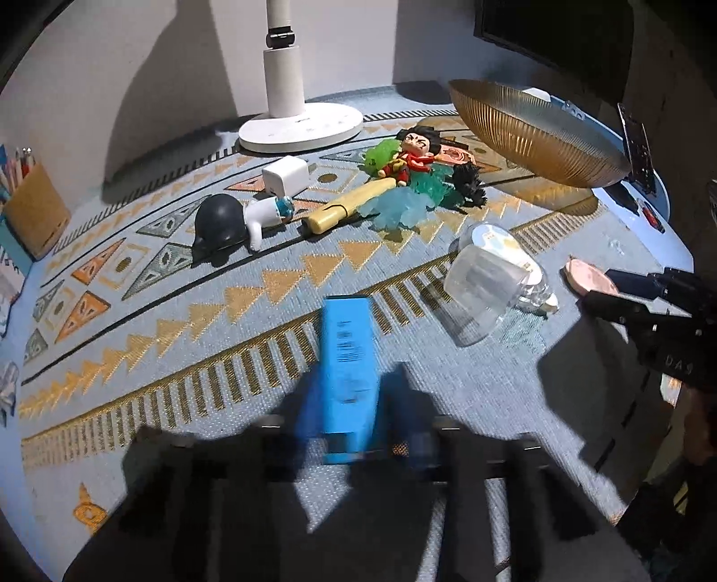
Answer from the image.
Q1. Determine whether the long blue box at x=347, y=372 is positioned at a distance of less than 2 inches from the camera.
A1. Nope

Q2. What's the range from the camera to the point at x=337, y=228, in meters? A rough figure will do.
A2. It's 0.19 meters away.

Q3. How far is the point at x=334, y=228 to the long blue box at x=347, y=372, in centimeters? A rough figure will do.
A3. Looks like 11 centimeters.

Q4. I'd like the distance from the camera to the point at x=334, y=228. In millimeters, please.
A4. I'd say 187 millimeters.

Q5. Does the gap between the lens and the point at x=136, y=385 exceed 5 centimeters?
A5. Yep

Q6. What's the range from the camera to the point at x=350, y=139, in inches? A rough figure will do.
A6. 11 inches or so.

